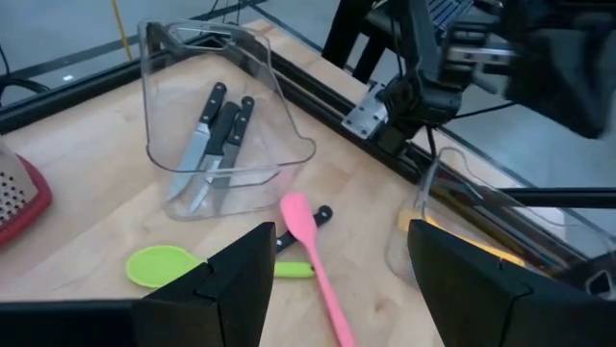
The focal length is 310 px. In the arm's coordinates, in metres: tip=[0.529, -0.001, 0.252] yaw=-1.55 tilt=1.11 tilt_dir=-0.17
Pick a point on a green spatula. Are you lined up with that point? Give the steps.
Green spatula: at (166, 264)
Where the gripper would land if lowered straight down: below the picture
Error right in the picture ≈ -0.079 m
Error up in the picture ≈ 0.084 m
Picture right, in the arm's axes = (cos(yaw), sin(yaw)) = (cos(-1.55), sin(-1.55)) = (0.021, -1.000)
Picture up, in the arm's axes = (-sin(yaw), cos(yaw)) = (1.000, 0.021)
Move = error right · picture right + error up · picture up = -0.079 · (0.021, -1.000) + 0.084 · (1.000, 0.021) = (0.082, 0.081) m
Goal = tip + move = (0.529, -0.001) + (0.082, 0.081) = (0.611, 0.080) m
Distance to move = √(0.082² + 0.081²) = 0.115 m
Lined up (within 0.02 m)? 0.115 ≥ 0.02, so no
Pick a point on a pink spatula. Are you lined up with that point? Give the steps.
Pink spatula: at (313, 255)
Where the gripper would land if lowered straight down: below the picture
Error right in the picture ≈ 0.074 m
Error up in the picture ≈ 0.114 m
Picture right, in the arm's axes = (cos(yaw), sin(yaw)) = (cos(-1.55), sin(-1.55)) = (0.021, -1.000)
Picture up, in the arm's axes = (-sin(yaw), cos(yaw)) = (1.000, 0.021)
Move = error right · picture right + error up · picture up = 0.074 · (0.021, -1.000) + 0.114 · (1.000, 0.021) = (0.116, -0.072) m
Goal = tip + move = (0.529, -0.001) + (0.116, -0.072) = (0.645, -0.073) m
Distance to move = √(0.116² + (-0.072)²) = 0.137 m
Lined up (within 0.02 m)? 0.137 ≥ 0.02, so no
